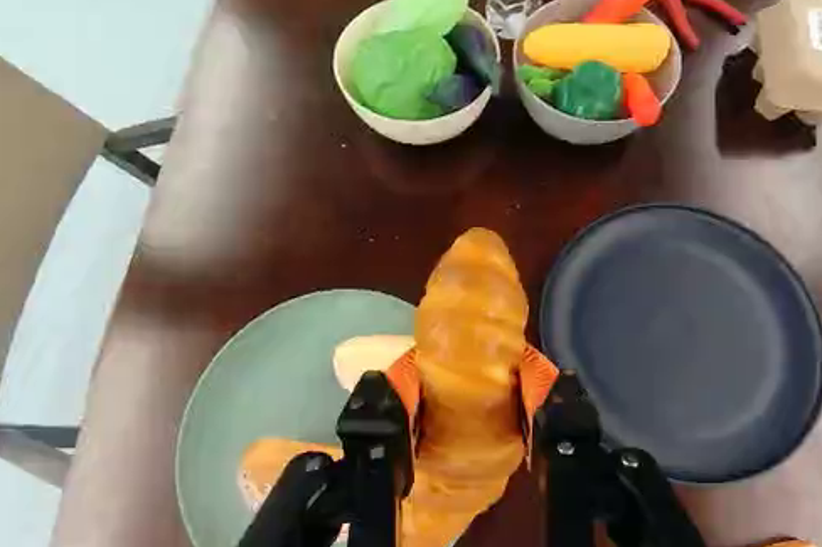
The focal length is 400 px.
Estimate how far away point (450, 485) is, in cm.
16.0
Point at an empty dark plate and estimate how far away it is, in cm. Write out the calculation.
Location: (686, 340)
Endpoints: (600, 218), (782, 459)
Size in the image = sqrt((782 - 600)^2 + (459 - 218)^2) = 302 px
Actual size ≈ 25.7 cm
Depth = focal length * actual size / size in the image = 400 * 25.7 / 302 = 34.0 cm
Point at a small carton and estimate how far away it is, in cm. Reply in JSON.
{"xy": [812, 54], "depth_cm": 39.2}
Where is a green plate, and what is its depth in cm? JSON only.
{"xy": [221, 441], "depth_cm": 34.3}
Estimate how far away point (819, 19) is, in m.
0.41
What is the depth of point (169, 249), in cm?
40.5
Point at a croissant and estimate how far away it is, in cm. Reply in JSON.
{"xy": [472, 318], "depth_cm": 15.9}
